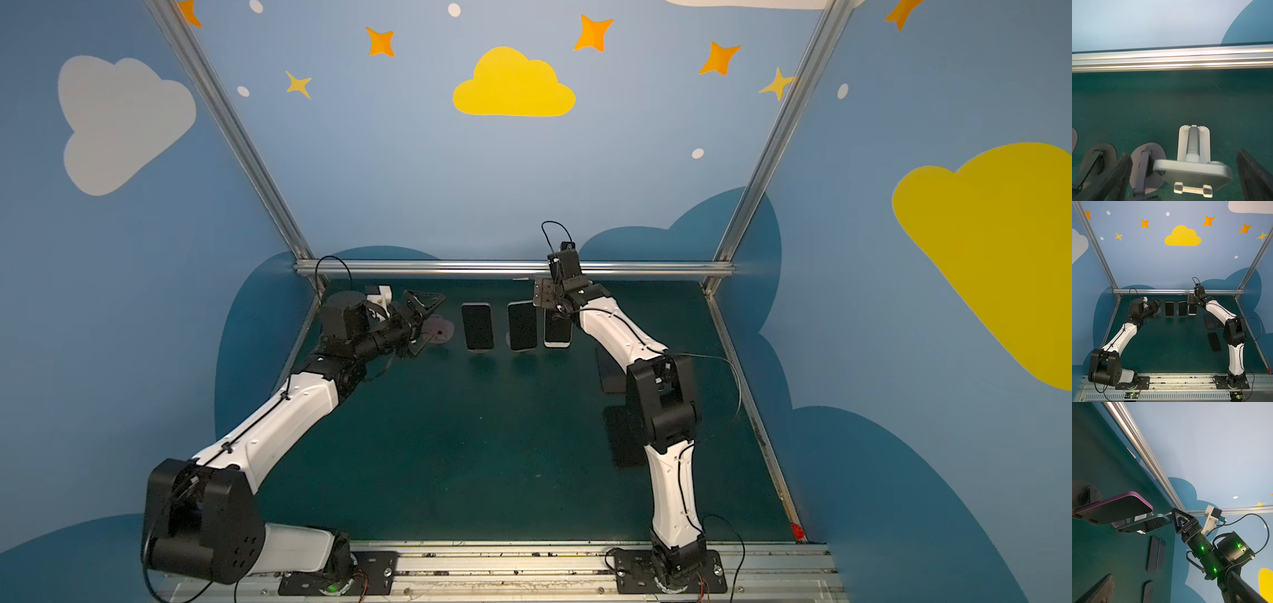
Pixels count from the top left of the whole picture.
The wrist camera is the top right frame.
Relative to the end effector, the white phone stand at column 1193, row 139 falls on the right.
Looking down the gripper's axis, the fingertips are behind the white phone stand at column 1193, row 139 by 0.081 meters.
